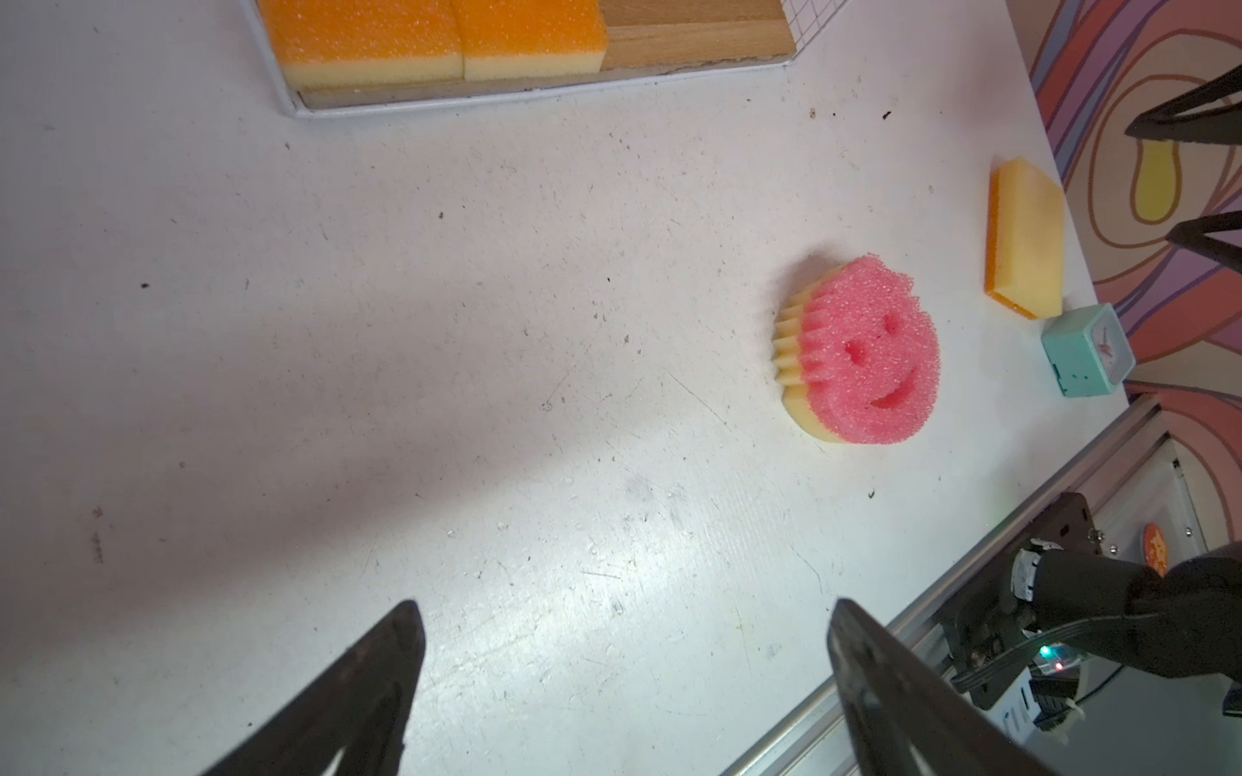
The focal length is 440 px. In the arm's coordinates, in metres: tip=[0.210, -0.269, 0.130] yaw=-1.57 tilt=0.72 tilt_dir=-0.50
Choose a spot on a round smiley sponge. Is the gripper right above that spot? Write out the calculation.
Round smiley sponge: pixel (856, 359)
Spot straight below the gripper: (520, 536)
Gap right in the picture ≈ 0.188 m
Gap up in the picture ≈ 0.086 m
Picture right, in the arm's axes = (cos(yaw), sin(yaw)) = (cos(-1.57), sin(-1.57)) = (0.001, -1.000)
Picture up, in the arm's axes = (-sin(yaw), cos(yaw)) = (1.000, 0.001)
Move = gap right × picture right + gap up × picture up = 0.188 × (0.001, -1.000) + 0.086 × (1.000, 0.001) = (0.086, -0.188) m
Target = tip + move = (0.210, -0.269) + (0.086, -0.188) = (0.296, -0.457) m
Length of the move = √(0.086² + (-0.188)²) = 0.207 m
Lined up (within 0.02 m)? 0.207 ≥ 0.02, so no
